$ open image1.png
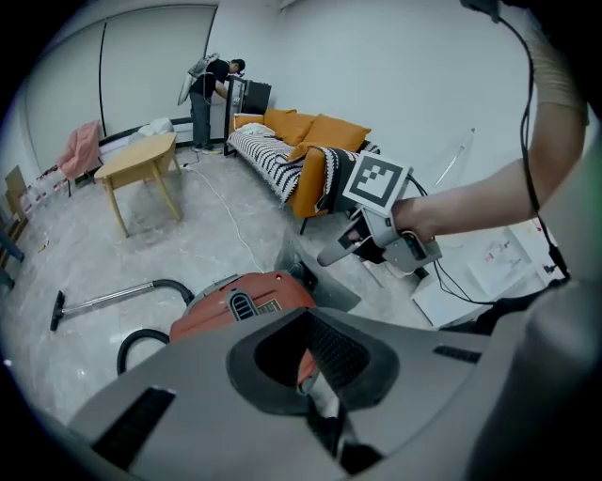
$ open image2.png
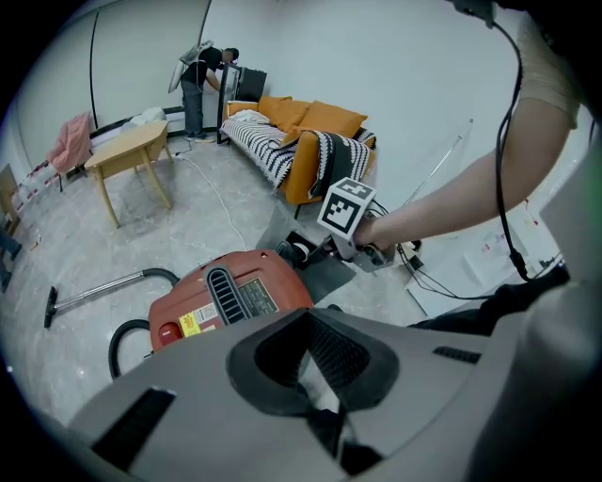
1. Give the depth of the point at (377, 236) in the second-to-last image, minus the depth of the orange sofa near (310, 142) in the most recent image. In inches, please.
-15.7 inches
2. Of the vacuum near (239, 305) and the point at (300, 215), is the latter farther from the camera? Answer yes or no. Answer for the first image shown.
yes
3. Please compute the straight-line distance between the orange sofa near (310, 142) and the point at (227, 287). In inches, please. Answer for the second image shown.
approx. 25.5 inches
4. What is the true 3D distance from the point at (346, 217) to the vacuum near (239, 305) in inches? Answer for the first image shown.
approx. 49.3 inches
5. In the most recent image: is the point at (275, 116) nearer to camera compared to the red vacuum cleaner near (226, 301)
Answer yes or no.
no
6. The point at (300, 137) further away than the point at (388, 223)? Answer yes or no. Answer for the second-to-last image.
yes
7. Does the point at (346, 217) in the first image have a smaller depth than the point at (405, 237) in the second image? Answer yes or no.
no
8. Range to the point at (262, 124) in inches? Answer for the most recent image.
approx. 46.1 inches
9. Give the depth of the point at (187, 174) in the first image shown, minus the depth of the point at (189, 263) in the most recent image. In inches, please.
23.9 inches
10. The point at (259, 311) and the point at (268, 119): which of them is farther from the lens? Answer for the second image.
the point at (268, 119)
